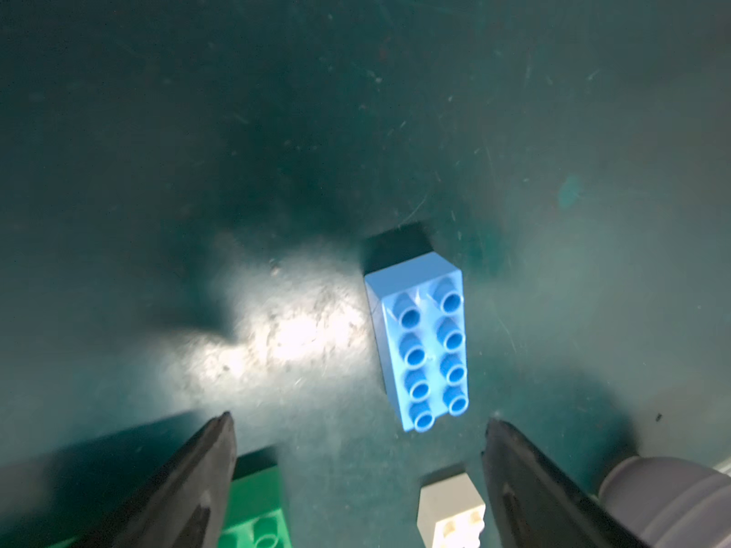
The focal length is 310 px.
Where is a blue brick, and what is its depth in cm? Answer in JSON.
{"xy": [415, 292], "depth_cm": 10.6}
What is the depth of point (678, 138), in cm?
14.9
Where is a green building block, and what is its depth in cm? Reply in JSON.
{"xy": [253, 516], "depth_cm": 12.1}
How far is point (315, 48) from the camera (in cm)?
9.1
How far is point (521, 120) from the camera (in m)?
0.119
